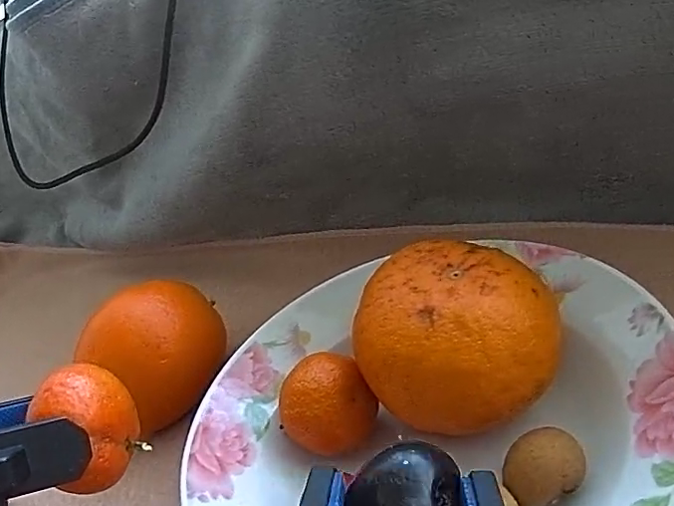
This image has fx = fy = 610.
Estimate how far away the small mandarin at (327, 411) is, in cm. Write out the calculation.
Physical size ≈ 3.8 cm
Opposite edges: (298, 361), (353, 453)
Apparent size = √((353 − 298)² + (453 − 361)²) = 107 px
Distance from the camera = focal length × physical size / apparent size = 610 × 3.8 / 107 = 21.7 cm
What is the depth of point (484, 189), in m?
0.28
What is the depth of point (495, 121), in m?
0.24
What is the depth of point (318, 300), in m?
0.26
